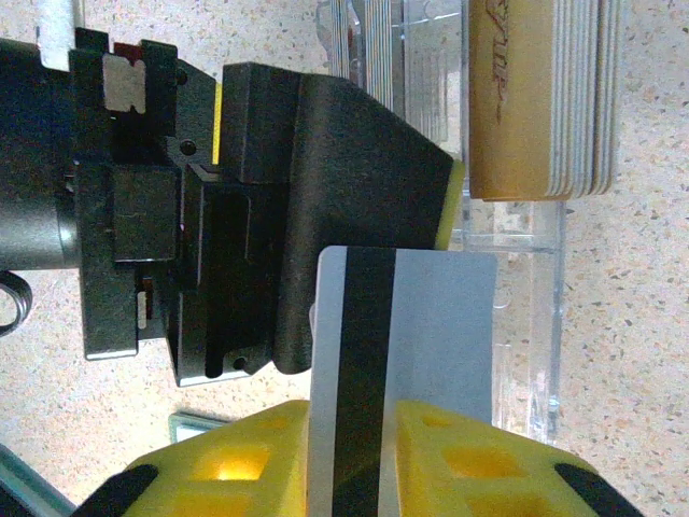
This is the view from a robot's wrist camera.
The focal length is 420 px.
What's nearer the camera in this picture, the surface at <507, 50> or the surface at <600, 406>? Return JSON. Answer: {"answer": "surface at <507, 50>"}
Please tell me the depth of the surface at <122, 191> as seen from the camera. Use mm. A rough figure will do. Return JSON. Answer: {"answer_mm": 76}
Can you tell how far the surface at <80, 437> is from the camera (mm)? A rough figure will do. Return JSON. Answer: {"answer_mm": 358}
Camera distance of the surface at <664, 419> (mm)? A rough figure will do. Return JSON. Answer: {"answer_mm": 175}
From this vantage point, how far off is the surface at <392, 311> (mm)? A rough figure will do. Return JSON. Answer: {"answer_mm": 84}
